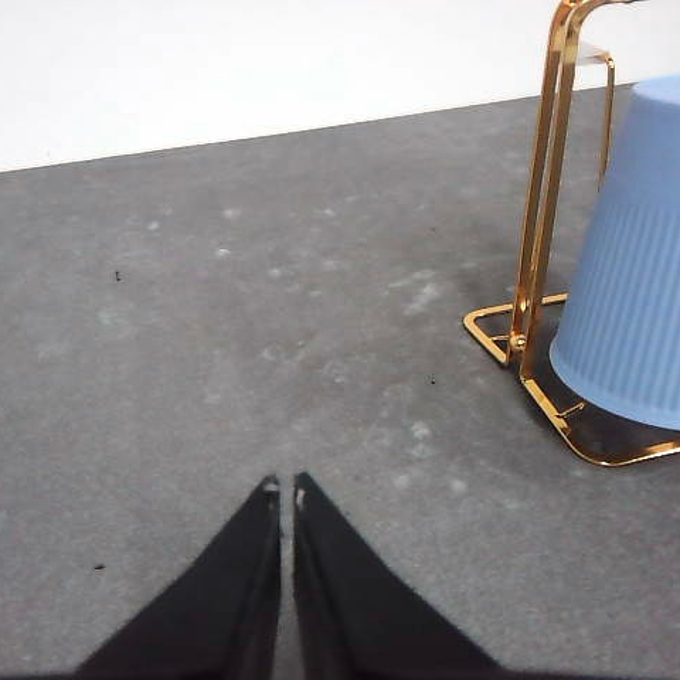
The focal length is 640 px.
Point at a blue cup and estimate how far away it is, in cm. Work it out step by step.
Location: (639, 346)
Opposite edges: (639, 84), (639, 421)
Span in the image = 421 − 84 = 337 px
Real span ≈ 11.7 cm
Depth = focal length × real span ÷ span in the image = 640 × 11.7 ÷ 337 = 22.2 cm
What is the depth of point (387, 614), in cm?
7.7
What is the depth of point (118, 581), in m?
0.244
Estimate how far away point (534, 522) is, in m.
0.254
